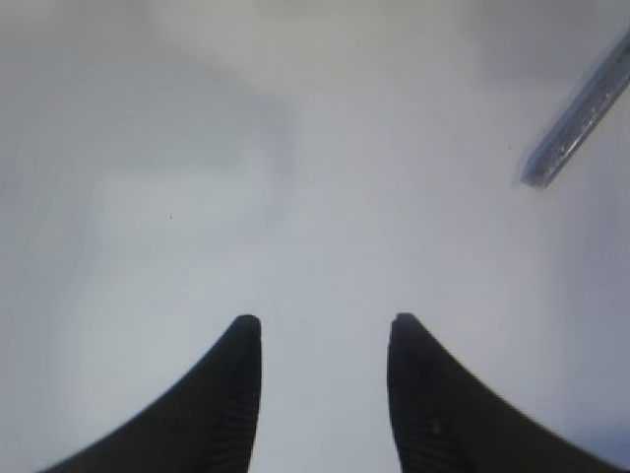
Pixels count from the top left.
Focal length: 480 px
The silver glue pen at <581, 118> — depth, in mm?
About 294 millimeters
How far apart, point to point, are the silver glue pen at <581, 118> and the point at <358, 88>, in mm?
About 135 millimeters
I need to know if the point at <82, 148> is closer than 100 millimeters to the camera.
No
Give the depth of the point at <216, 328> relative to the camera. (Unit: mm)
About 326 millimeters
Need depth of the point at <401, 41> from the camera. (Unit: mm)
About 303 millimeters
